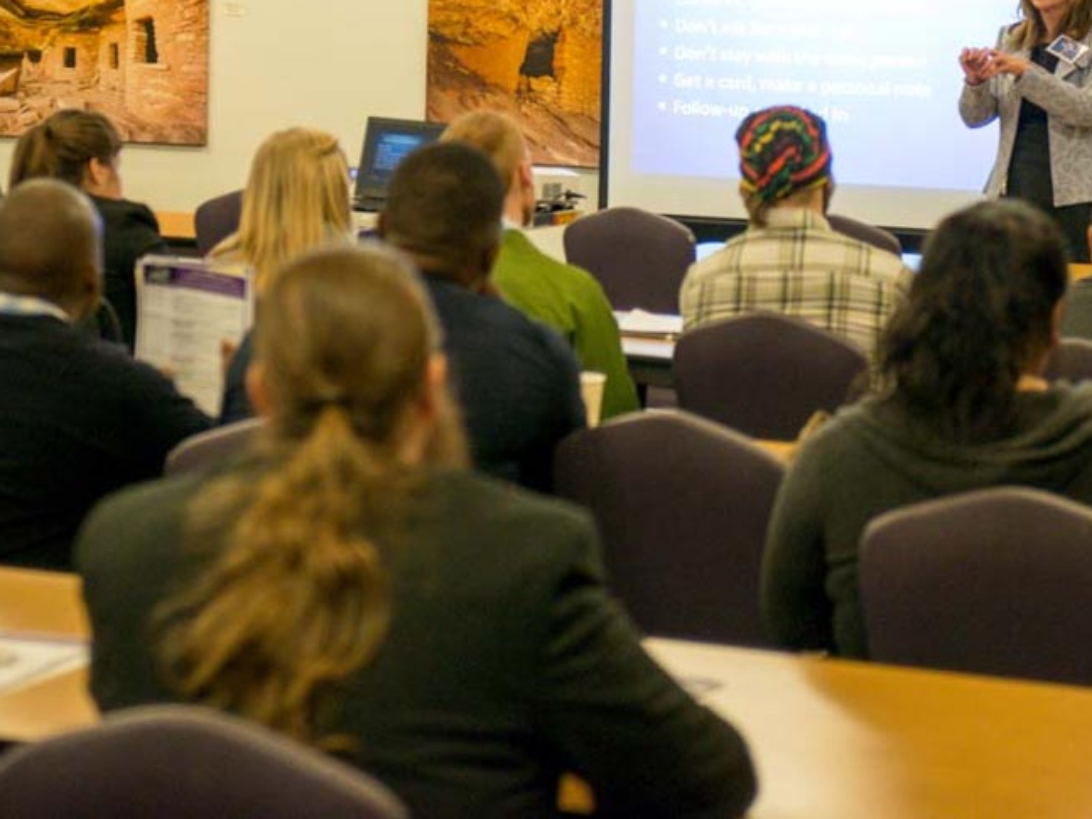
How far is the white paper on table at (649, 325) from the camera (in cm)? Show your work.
Opposite edges: (617, 321), (683, 326)
True size ≈ 17.3 cm
Size in the image = √((683 − 617)² + (326 − 321)²) = 66 px
Focal length ≈ 2220 px
Distance = focal length × true size ÷ size in the image = 2220 × 17.3 ÷ 66 = 581.9 cm
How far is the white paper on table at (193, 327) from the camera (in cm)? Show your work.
Opposite edges: (203, 260), (204, 412)
True size ≈ 27.7 cm
Size in the image = √((204 − 203)² + (412 − 260)²) = 152 px
Distance = focal length × true size ÷ size in the image = 2220 × 27.7 ÷ 152 = 404.6 cm
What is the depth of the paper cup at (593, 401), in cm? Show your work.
Opposite edges: (593, 371), (590, 426)
True size ≈ 9.6 cm
Size in the image = √((593 − 590)² + (426 − 371)²) = 55 px
Distance = focal length × true size ÷ size in the image = 2220 × 9.6 ÷ 55 = 387.5 cm
